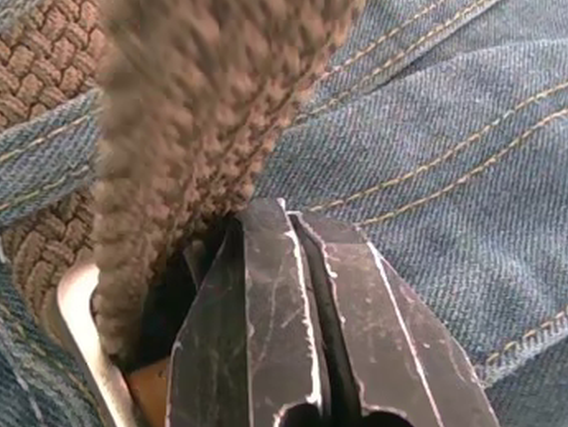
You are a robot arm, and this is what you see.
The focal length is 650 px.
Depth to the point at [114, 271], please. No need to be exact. 7 centimetres.
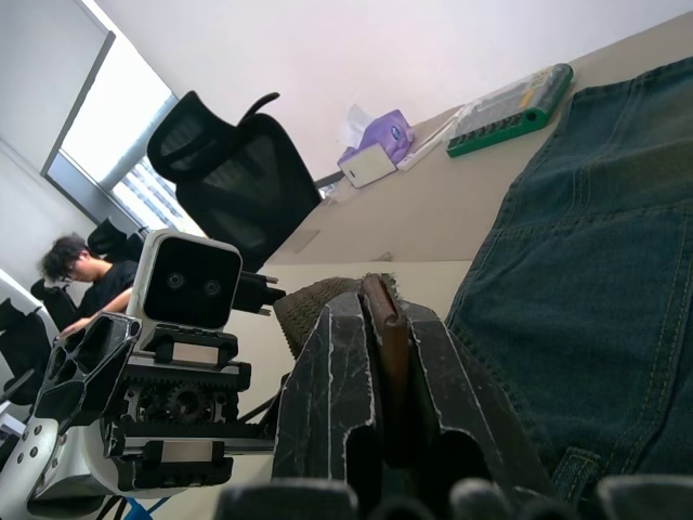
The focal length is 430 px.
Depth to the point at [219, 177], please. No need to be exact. 109 centimetres.
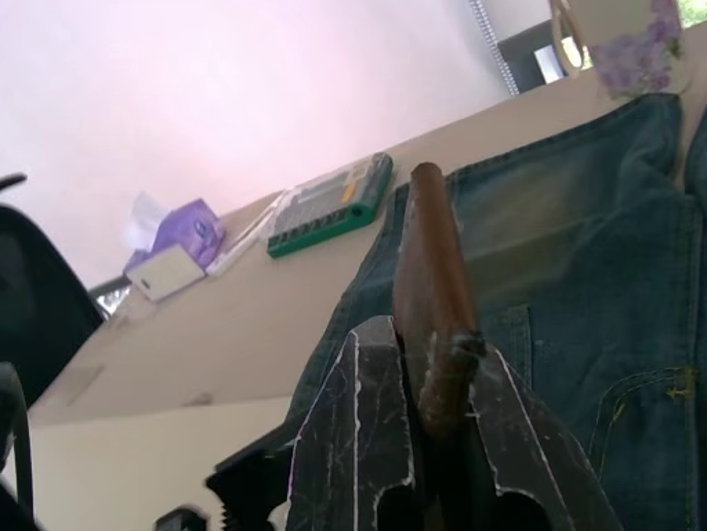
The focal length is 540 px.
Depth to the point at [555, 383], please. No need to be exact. 28 centimetres.
